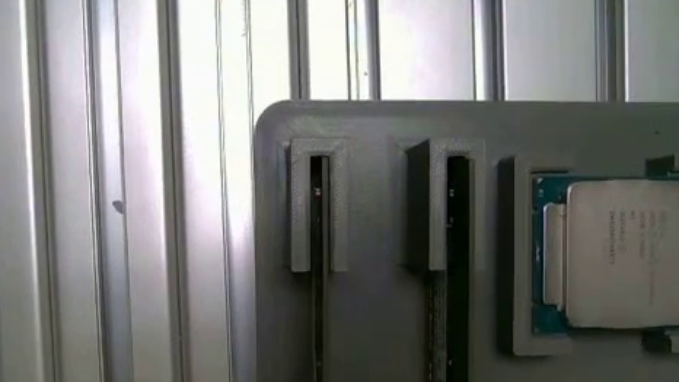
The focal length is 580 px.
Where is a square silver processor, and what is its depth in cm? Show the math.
Position in the image: (630, 244)
Endpoints: (630, 180), (630, 327)
Apparent size = 327 − 180 = 147 px
Real size ≈ 4.2 cm
Distance from the camera = focal length × real size ÷ apparent size = 580 × 4.2 ÷ 147 = 16.6 cm
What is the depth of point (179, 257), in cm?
18.0
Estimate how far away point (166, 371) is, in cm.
18.0
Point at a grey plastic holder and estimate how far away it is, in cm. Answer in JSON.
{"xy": [306, 149], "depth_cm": 14.8}
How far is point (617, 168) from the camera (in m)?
0.174
